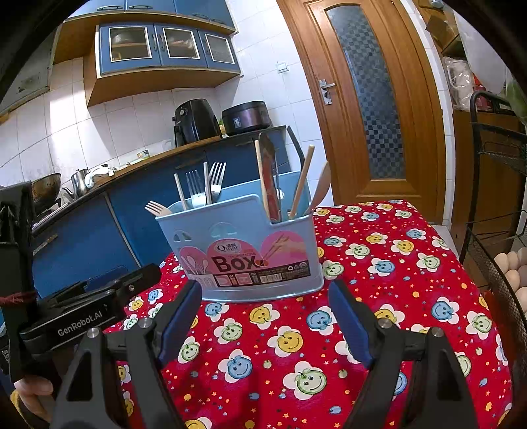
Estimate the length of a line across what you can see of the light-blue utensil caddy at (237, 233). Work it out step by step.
Physical span ≈ 15.6 cm
Edge pixels: (227, 187), (252, 301)
Span in the image = √((252 − 227)² + (301 − 187)²) = 117 px
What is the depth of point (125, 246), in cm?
56.1
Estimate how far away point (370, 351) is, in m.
0.06
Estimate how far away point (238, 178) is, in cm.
102.7
